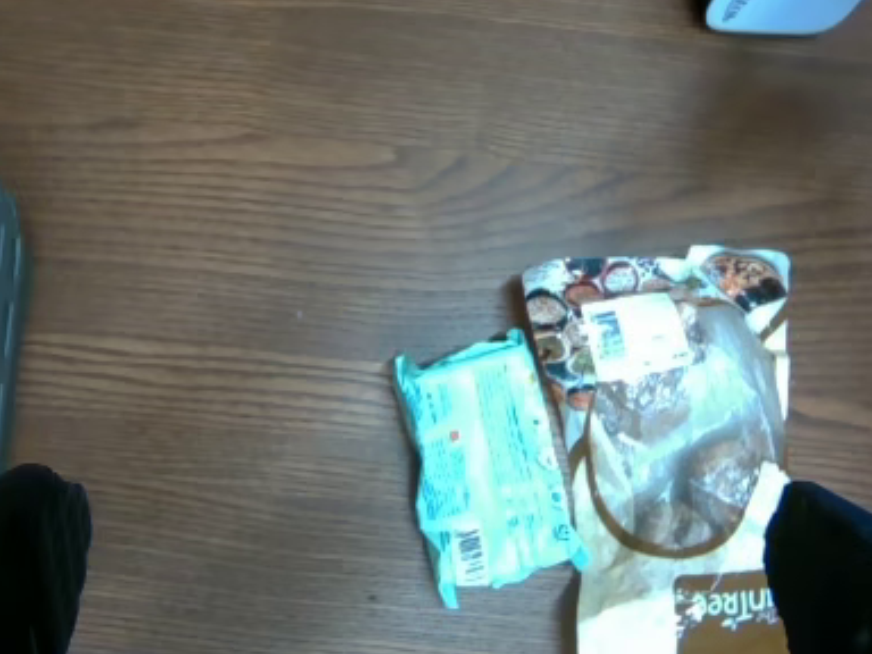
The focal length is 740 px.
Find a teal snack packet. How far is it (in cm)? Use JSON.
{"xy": [493, 518], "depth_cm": 36.0}
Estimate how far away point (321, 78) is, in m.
0.432
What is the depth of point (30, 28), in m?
0.426
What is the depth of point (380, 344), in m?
0.397
